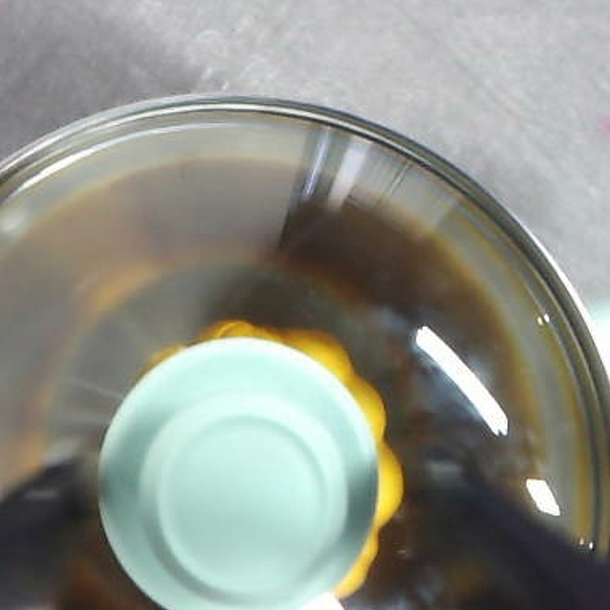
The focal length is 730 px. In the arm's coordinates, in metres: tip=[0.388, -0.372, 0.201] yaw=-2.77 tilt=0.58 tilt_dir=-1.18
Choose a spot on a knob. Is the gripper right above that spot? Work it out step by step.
Knob: pixel (239, 481)
Going straight down, the gripper lands at: (256, 473)
Gap right in the picture ≈ -0.001 m
Gap up in the picture ≈ -0.001 m
Picture right, in the arm's axes = (cos(yaw), sin(yaw)) = (cos(-2.77), sin(-2.77)) = (-0.932, -0.363)
Picture up, in the arm's axes = (-sin(yaw), cos(yaw)) = (0.363, -0.932)
Move = gap right × picture right + gap up × picture up = -0.001 × (-0.932, -0.363) + (-0.001) × (0.363, -0.932) = (0.001, 0.001) m
Goal = tip + move = (0.388, -0.372) + (0.001, 0.001) = (0.389, -0.371) m
Length of the move = √(0.001² + 0.001²) = 0.001 m
Lined up (within 0.02 m)? 0.001 < 0.02, so yes
